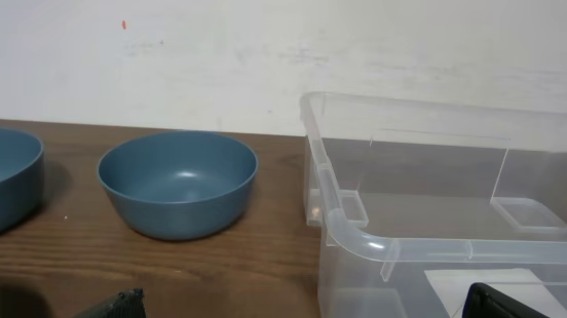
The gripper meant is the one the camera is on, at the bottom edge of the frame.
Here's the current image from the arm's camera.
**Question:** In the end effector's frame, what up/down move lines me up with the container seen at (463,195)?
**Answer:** 0.145 m down

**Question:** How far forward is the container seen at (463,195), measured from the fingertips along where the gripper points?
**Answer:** Around 0.341 m

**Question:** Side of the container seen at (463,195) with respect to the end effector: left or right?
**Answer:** Right

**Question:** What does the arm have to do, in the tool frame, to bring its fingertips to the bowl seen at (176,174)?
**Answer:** 0.156 m left, 0.103 m down, 0.317 m forward

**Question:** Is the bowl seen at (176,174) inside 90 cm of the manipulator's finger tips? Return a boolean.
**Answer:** True

